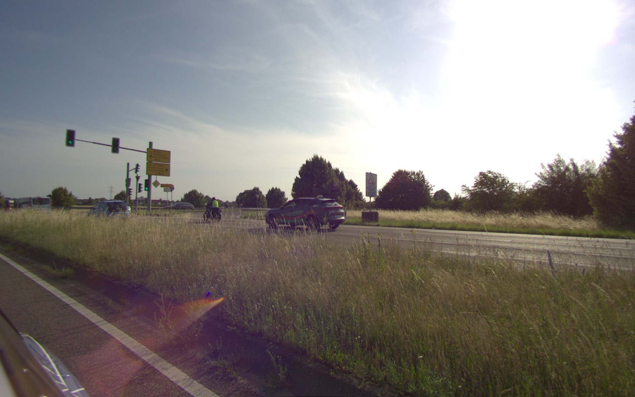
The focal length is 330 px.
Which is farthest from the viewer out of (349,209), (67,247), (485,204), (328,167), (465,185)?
(328,167)

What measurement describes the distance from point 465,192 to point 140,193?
39228 millimetres

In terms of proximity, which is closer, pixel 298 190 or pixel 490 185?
pixel 490 185

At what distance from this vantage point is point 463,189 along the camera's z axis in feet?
123

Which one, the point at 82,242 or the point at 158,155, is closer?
the point at 82,242

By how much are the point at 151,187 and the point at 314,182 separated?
1841 centimetres

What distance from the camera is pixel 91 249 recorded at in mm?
8154

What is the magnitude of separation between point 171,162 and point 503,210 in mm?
35066

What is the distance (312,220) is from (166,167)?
84.6 feet

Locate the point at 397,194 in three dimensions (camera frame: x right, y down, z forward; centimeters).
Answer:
(1552, -60, 6066)

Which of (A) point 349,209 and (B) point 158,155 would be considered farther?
(B) point 158,155

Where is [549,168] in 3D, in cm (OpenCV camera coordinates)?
(2541, -299, 3536)

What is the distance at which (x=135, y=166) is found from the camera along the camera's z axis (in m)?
48.4

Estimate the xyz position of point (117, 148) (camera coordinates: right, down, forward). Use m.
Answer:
(-18.67, -4.52, 31.64)

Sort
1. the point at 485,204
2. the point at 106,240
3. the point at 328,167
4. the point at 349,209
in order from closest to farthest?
the point at 106,240, the point at 349,209, the point at 485,204, the point at 328,167

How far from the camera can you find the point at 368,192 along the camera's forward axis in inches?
888

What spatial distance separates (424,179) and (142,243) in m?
58.7

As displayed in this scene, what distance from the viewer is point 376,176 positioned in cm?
2326

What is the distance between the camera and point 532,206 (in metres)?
33.8

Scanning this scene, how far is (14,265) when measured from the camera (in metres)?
8.09

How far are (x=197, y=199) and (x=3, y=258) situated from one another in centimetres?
6958

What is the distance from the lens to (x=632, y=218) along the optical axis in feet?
58.5

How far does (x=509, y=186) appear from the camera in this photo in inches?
1346
